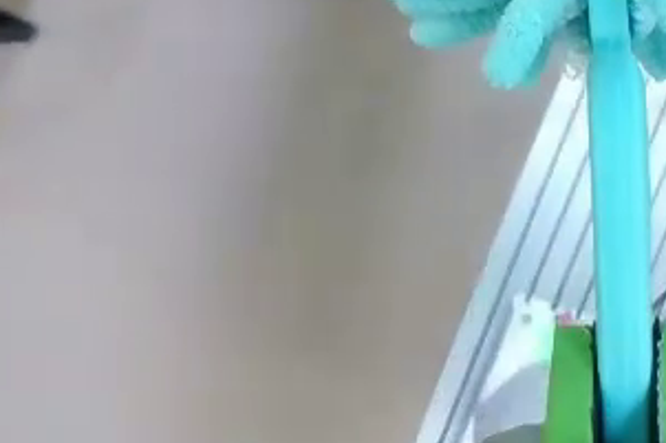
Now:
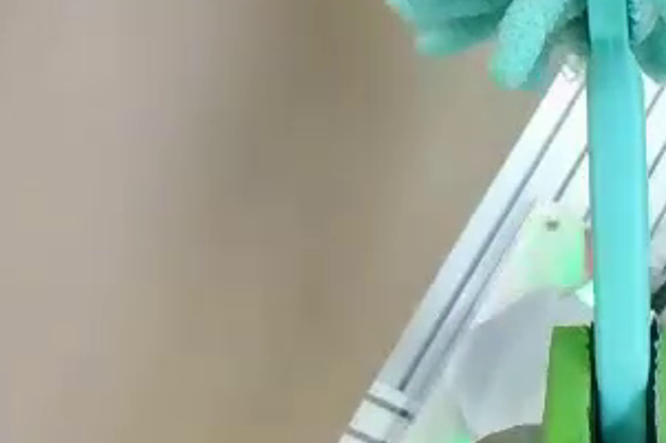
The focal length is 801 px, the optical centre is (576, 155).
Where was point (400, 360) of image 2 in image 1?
[435, 426]
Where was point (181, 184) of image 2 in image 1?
[255, 391]
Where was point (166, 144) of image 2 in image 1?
[239, 371]
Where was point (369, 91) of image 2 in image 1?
[358, 311]
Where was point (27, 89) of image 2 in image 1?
[144, 358]
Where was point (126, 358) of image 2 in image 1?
out of view
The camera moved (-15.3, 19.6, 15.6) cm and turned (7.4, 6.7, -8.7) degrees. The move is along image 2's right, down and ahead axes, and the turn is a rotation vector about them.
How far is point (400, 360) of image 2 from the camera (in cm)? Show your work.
In image 1: (435, 426)
Lens distortion: too large to triangulate
Estimated depth ≈ 57.0 cm
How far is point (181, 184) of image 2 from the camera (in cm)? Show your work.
In image 1: (255, 391)
Lens distortion: too large to triangulate
Estimated depth ≈ 36.0 cm
